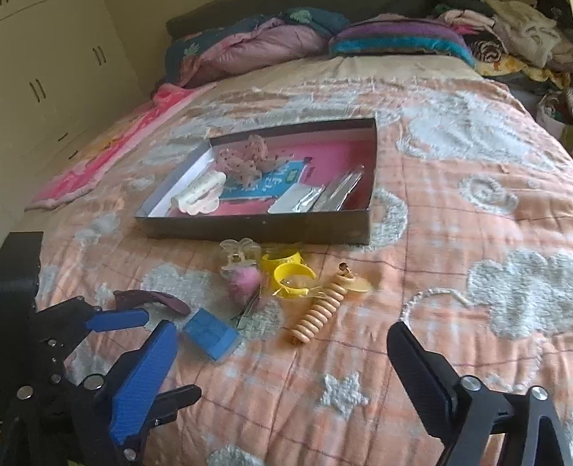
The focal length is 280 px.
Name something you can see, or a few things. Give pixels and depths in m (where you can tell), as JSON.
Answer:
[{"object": "orange quilted bedspread", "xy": [466, 270], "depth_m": 0.207}, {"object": "spiral tie", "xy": [319, 315]}]

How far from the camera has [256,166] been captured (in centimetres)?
37.1

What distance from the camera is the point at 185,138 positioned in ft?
2.06

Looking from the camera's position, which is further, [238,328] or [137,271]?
[137,271]

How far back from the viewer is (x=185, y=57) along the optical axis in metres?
1.20

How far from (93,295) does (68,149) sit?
240.3cm

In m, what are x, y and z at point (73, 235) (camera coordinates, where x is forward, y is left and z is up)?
(0.450, 0.438, 0.002)

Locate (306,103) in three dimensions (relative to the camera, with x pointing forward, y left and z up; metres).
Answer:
(0.611, -0.048, 0.310)

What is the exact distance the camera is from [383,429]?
0.14m

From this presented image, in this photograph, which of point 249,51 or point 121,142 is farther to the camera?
point 249,51

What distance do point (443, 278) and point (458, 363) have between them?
0.252ft

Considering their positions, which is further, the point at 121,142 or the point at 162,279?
the point at 121,142

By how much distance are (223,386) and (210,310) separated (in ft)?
0.27

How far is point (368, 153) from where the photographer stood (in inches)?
14.52

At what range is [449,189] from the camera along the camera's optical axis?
0.28 m

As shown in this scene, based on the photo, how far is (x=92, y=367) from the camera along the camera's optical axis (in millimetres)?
240

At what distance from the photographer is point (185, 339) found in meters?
0.24

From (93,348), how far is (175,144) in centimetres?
52.5
